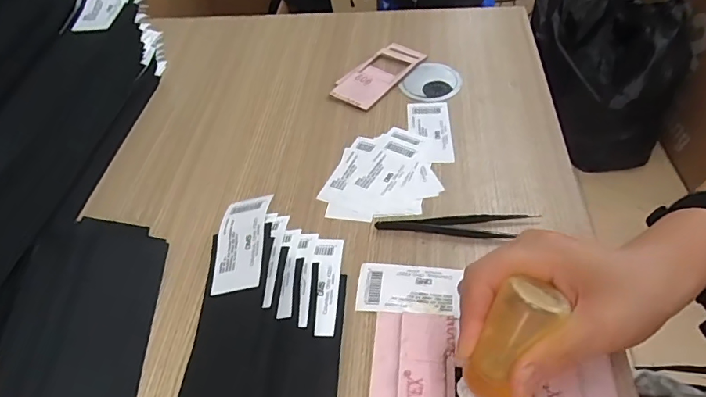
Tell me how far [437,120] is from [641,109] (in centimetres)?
104.5

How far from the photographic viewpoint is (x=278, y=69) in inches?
21.34

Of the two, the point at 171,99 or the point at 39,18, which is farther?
the point at 171,99

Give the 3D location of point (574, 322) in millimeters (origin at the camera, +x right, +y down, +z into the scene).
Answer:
(113, 63, 242)

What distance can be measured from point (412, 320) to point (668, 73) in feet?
4.102

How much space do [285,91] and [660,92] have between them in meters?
1.140

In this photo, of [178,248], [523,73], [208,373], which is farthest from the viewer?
[523,73]

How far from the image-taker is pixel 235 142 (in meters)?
0.470

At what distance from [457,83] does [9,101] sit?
0.431 metres

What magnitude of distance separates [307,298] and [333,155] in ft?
0.509

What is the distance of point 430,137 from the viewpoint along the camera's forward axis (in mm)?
450

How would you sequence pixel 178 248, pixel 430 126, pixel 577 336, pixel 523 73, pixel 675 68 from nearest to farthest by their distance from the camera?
pixel 577 336 → pixel 178 248 → pixel 430 126 → pixel 523 73 → pixel 675 68

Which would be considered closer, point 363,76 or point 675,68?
point 363,76

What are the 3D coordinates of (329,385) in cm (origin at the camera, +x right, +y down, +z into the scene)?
(-1.4, 11.2, 28.4)

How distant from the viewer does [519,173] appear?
411mm

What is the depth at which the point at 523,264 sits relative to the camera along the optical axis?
0.824 ft

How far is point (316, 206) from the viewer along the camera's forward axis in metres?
0.404

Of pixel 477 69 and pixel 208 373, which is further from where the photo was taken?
pixel 477 69

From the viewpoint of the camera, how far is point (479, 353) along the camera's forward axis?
25.5cm

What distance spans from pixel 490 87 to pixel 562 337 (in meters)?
0.311

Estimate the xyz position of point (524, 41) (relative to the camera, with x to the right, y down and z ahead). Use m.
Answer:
(0.201, -0.185, 0.560)

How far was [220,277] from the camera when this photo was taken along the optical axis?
345 mm

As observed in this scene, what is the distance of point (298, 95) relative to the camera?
0.512 metres
